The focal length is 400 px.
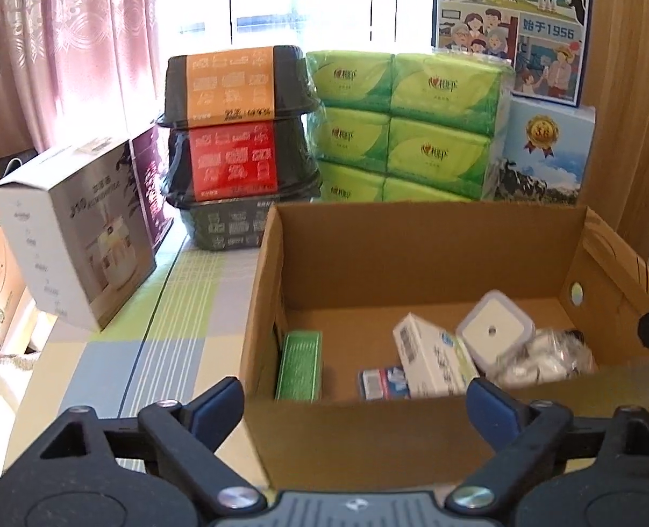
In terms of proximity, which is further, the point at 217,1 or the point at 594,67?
the point at 217,1

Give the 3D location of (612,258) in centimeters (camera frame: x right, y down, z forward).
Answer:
(27.8, -0.9, 31.7)

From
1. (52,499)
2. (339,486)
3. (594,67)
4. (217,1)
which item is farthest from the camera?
(217,1)

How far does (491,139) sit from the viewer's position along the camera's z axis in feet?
1.357

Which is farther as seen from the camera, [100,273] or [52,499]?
[100,273]

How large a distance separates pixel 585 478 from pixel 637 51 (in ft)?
2.802

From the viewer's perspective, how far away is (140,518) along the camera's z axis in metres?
0.050

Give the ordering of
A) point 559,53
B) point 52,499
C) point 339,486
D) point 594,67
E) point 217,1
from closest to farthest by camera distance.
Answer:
point 52,499, point 339,486, point 559,53, point 594,67, point 217,1

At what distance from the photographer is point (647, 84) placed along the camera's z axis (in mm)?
559

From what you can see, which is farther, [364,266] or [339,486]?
[364,266]

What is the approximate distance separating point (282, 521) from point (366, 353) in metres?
0.332

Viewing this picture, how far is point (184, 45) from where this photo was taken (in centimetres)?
125.6

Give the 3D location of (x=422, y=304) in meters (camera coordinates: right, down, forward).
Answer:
(0.107, 0.045, 0.430)

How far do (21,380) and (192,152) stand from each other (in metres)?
0.659

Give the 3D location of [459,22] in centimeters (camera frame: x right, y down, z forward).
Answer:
(17.3, -32.8, 44.7)

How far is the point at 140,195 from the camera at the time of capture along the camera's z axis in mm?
455

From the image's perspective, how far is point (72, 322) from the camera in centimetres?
40.9

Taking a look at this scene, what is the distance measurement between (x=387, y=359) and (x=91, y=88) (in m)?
1.361

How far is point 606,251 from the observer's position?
1.075 ft

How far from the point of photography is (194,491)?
0.202 ft

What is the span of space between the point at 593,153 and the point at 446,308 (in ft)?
1.715

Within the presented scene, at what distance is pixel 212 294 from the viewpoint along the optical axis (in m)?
0.462

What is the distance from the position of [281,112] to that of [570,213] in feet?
1.100
